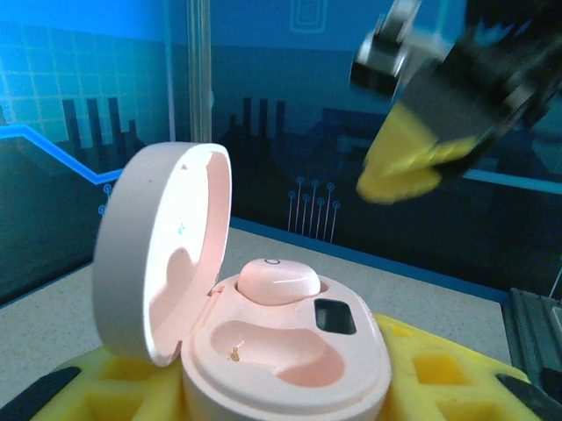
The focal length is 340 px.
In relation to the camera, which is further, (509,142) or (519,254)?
(519,254)

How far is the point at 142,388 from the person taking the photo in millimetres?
62

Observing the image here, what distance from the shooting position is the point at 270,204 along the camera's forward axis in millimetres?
843

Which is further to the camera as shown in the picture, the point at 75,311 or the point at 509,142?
the point at 509,142

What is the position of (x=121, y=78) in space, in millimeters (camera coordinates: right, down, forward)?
(-303, -250, 644)

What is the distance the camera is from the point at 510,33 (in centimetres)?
25.4

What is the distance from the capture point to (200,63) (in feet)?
2.548

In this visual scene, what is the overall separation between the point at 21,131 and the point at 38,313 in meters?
0.279

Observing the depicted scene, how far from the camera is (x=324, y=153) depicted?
0.738 metres

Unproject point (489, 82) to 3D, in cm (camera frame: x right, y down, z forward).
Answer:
(12.7, -7.7, 20.6)

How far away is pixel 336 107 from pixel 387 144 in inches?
20.08

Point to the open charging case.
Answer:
(290,368)

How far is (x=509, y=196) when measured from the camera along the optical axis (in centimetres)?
60.3

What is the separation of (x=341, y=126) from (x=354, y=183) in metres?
0.122

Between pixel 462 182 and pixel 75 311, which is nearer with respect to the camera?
pixel 75 311

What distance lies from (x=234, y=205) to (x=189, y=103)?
0.276 meters

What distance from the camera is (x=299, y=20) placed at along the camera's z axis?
0.674 metres

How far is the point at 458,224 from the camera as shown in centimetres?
65.7
